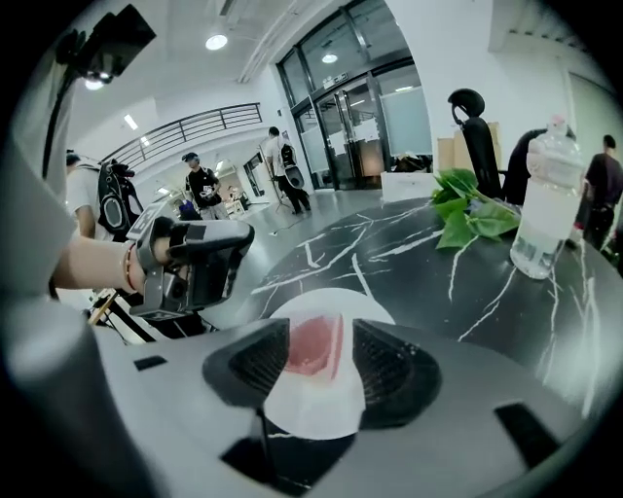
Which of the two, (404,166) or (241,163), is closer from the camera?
(404,166)

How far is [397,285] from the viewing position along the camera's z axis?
0.174m

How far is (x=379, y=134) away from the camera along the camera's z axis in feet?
8.150

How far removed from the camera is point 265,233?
2715 millimetres

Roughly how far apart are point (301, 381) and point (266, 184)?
5536 mm

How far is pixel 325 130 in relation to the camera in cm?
327.3

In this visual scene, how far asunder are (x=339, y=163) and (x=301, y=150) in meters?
1.383

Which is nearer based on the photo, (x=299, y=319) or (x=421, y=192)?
(x=299, y=319)

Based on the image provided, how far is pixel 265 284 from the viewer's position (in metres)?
0.249

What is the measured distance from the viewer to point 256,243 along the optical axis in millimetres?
2447

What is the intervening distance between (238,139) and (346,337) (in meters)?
5.489

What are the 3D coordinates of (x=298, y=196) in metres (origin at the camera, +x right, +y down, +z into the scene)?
(-0.374, -1.119, 3.150)

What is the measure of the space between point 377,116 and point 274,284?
3.641 meters

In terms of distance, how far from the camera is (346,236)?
0.316 metres

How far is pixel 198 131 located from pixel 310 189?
12.925ft

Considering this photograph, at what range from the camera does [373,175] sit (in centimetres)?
314.2

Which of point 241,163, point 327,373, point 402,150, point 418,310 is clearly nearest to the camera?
point 327,373

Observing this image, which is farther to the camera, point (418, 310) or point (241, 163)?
point (241, 163)

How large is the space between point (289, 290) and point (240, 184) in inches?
264.24

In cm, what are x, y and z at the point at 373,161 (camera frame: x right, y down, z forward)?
(131.5, -194.1, 294.0)

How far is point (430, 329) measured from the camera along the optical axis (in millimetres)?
114

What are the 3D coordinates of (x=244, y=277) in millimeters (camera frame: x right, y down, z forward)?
(-862, 372, 1684)

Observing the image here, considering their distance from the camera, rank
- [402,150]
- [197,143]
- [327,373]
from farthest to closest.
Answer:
[197,143]
[402,150]
[327,373]
